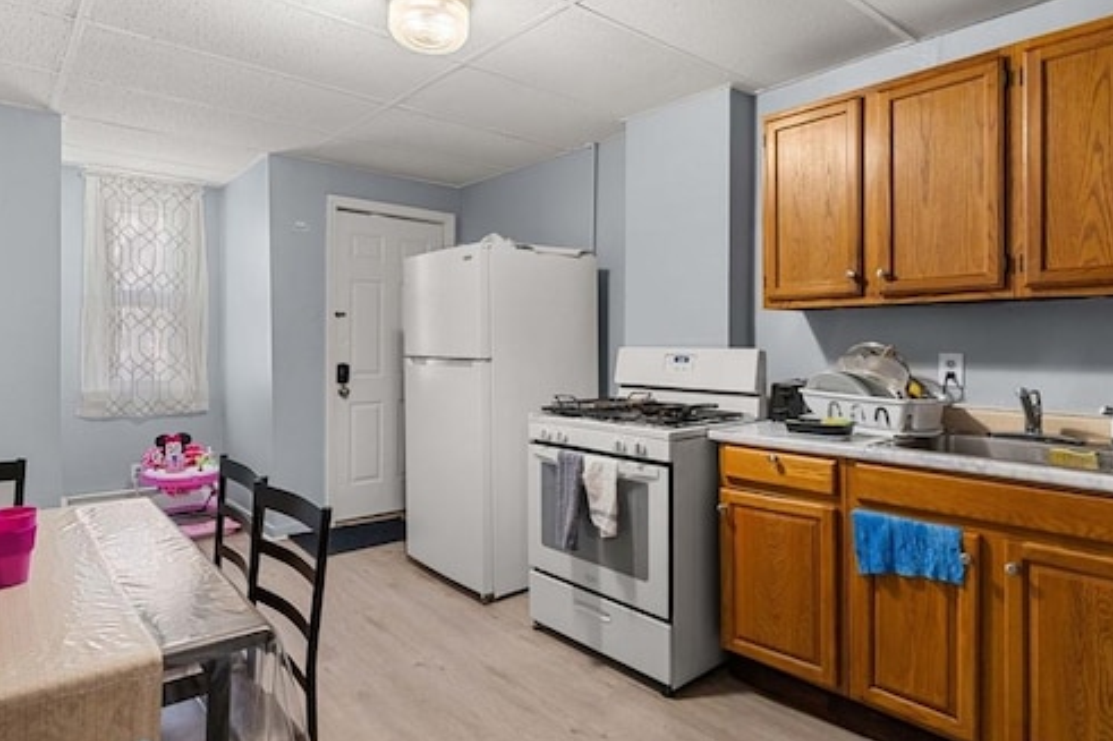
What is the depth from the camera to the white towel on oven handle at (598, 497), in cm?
253.7
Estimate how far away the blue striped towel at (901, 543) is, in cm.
197.9
